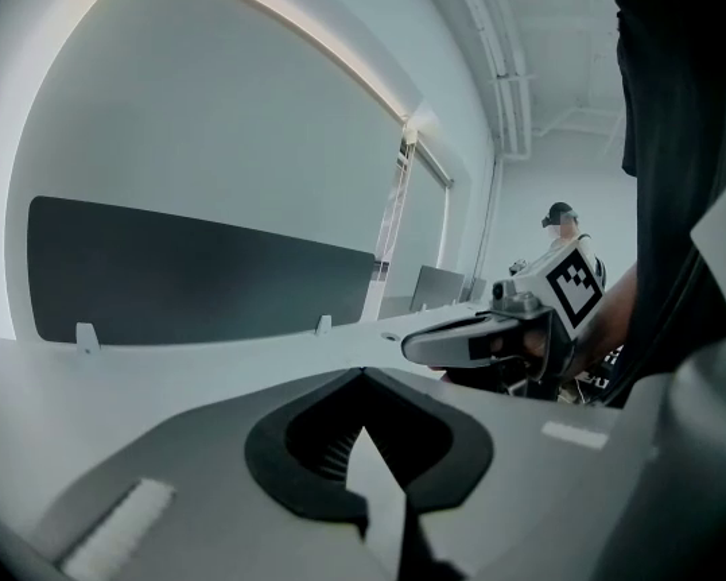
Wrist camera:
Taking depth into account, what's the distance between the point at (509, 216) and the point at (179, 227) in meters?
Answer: 2.75 m
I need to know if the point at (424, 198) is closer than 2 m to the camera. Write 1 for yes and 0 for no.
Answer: 1
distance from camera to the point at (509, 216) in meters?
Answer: 1.97 m
